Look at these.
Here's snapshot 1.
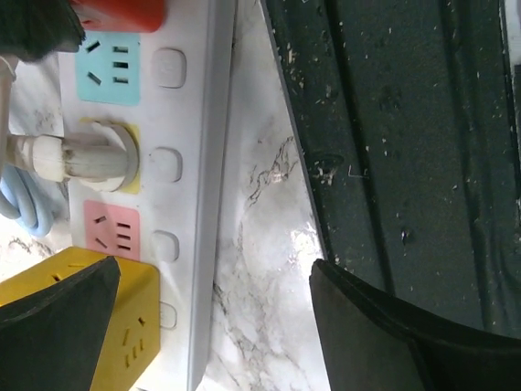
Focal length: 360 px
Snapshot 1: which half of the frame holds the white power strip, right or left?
Left
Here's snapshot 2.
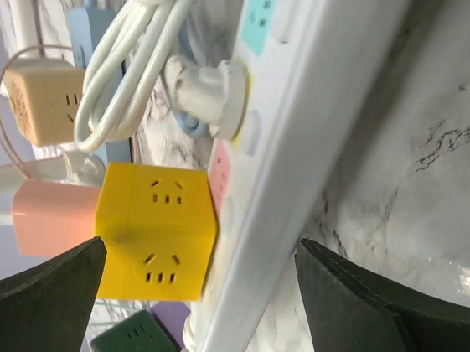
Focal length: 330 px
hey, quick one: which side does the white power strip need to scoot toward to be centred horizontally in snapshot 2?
Left
